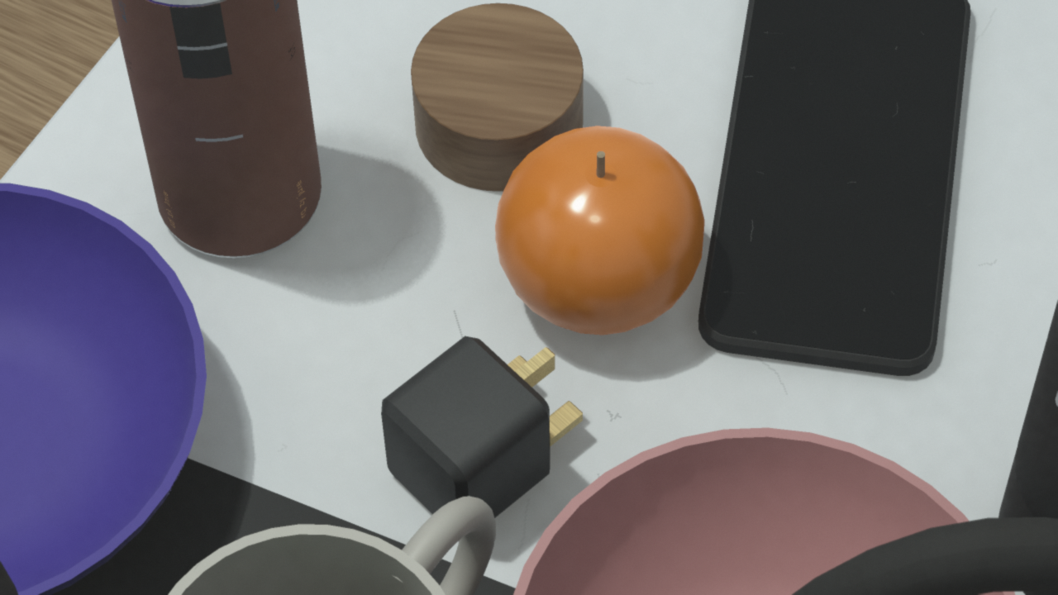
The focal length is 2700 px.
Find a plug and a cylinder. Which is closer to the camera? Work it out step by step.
Plug: pixel (474, 427), depth ≈ 77.5 cm
Cylinder: pixel (493, 91), depth ≈ 85.7 cm
Depths: 77.5 < 85.7
Closer: plug
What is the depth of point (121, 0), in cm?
76.0
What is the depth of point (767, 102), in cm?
87.9
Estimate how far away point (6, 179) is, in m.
0.876
